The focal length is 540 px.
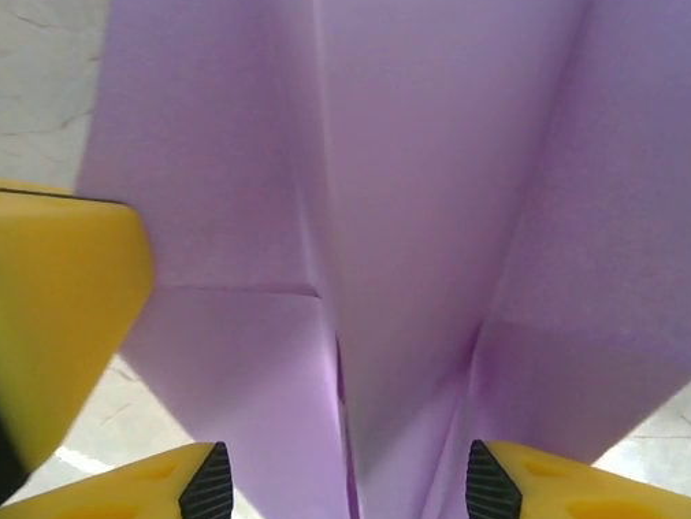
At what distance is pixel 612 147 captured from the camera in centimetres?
10.4

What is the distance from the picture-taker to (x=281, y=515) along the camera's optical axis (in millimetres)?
128

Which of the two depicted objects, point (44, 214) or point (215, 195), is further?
point (215, 195)

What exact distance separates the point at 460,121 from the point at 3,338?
0.089 m

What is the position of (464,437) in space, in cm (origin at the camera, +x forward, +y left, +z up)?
(12.2, -2.7, -4.1)

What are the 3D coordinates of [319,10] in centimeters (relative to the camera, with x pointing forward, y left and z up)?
(11.2, 0.5, 5.2)

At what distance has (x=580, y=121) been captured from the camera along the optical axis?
0.346 ft

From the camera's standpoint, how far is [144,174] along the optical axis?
0.308ft

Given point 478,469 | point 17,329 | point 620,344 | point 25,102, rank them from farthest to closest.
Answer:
point 25,102 > point 620,344 > point 478,469 > point 17,329

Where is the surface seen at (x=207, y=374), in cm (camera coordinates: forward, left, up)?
(10.8, 2.8, -2.3)

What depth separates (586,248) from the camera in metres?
0.109

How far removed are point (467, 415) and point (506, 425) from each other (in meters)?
0.010

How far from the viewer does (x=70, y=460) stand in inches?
6.24

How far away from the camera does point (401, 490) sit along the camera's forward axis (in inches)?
4.92

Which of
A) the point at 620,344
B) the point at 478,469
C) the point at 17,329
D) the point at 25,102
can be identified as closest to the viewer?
the point at 17,329

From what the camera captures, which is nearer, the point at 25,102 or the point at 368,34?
the point at 368,34

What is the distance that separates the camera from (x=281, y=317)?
4.28 inches

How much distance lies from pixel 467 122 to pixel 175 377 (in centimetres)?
7.9

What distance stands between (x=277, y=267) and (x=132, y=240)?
2.8cm

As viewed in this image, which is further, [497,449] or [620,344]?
[620,344]

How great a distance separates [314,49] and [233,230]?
0.142 ft

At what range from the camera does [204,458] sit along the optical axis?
8.1cm

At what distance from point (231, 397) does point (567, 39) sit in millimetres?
98
